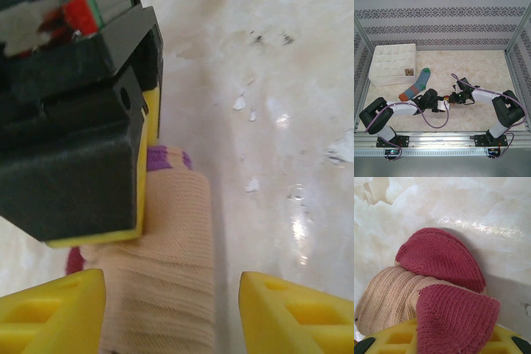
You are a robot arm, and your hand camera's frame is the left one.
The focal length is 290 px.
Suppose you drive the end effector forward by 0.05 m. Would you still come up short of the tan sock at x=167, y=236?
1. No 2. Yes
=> 1
